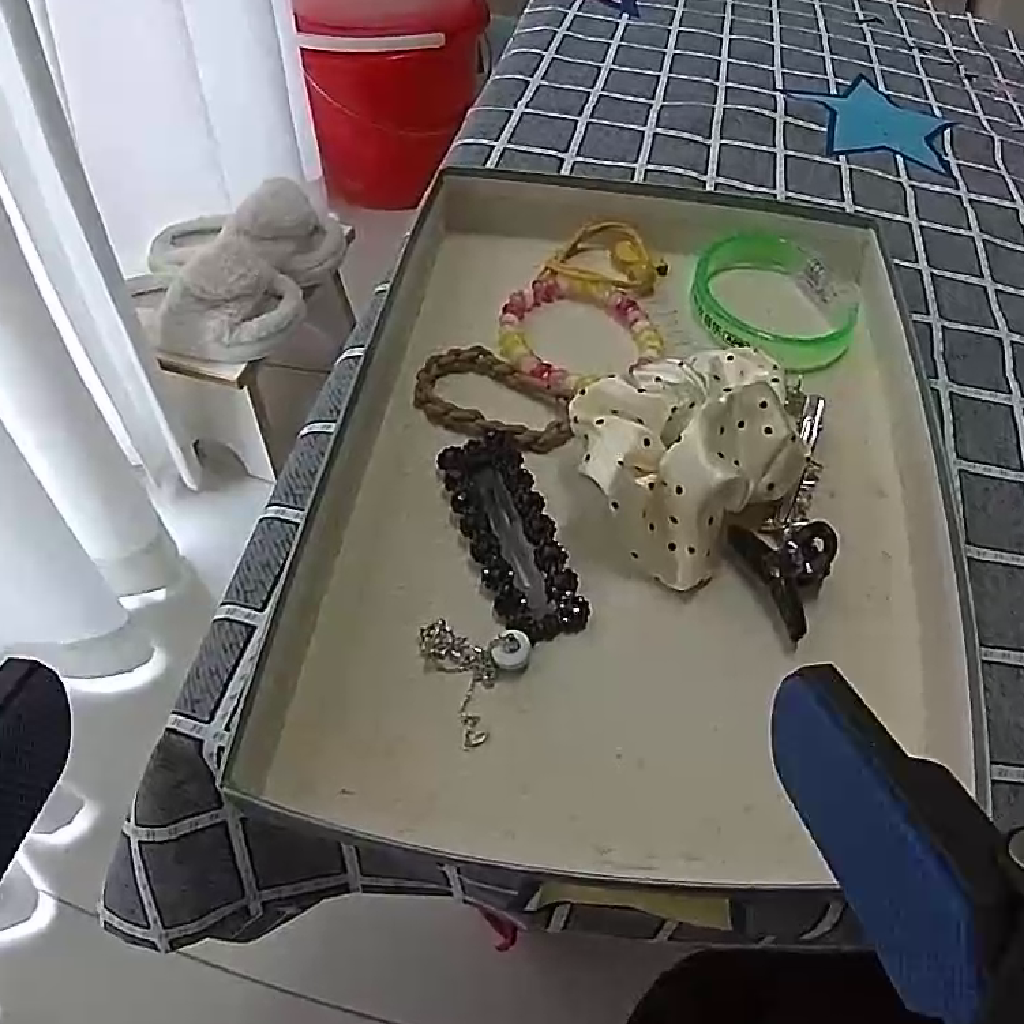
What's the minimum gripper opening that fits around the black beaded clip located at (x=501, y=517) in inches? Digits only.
1.1
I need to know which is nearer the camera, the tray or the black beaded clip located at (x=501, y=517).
tray
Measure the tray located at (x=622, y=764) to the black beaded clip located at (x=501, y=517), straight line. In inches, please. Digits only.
3.7
